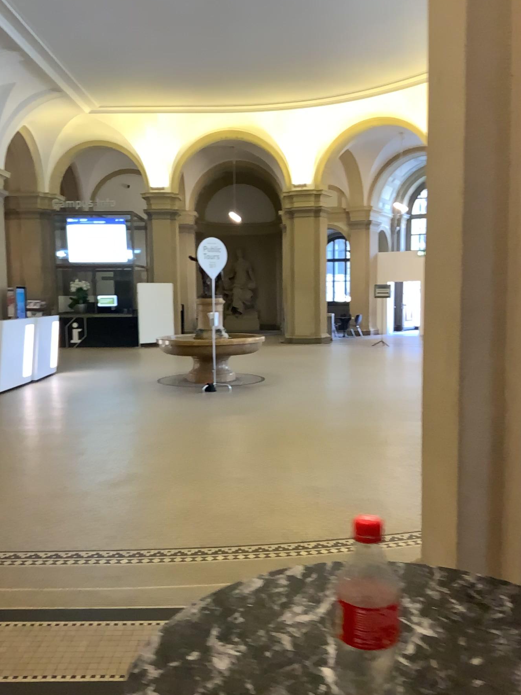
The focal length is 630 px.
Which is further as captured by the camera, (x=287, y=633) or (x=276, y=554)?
(x=276, y=554)

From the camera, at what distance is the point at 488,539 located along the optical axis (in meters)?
2.49

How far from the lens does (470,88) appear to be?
7.56ft

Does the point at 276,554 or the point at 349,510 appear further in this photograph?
the point at 349,510

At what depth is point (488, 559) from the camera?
2.47 metres

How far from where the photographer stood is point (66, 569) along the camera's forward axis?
3.58 metres

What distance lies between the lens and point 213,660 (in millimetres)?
760

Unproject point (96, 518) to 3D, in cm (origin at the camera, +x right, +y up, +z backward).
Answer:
(-112, -117, -430)

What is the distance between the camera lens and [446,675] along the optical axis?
73 centimetres

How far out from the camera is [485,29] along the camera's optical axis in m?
2.29

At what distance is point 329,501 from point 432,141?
2.79 metres

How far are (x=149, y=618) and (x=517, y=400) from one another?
1963mm

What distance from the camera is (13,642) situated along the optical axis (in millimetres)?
2814

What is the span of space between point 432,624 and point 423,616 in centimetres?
2

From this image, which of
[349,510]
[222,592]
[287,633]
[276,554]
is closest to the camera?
[287,633]

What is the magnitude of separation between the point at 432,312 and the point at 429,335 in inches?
4.0

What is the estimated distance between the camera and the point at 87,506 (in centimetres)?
450

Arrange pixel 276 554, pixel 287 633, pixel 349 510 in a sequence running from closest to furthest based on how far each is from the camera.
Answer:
pixel 287 633
pixel 276 554
pixel 349 510

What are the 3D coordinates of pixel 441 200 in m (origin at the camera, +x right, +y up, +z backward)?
(0.71, 0.58, -2.48)

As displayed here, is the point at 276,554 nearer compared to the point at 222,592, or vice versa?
the point at 222,592

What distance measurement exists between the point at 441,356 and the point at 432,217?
0.57m

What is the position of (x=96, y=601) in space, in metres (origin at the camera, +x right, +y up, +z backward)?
(-0.83, -1.28, -3.18)

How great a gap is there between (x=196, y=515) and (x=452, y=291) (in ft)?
8.60
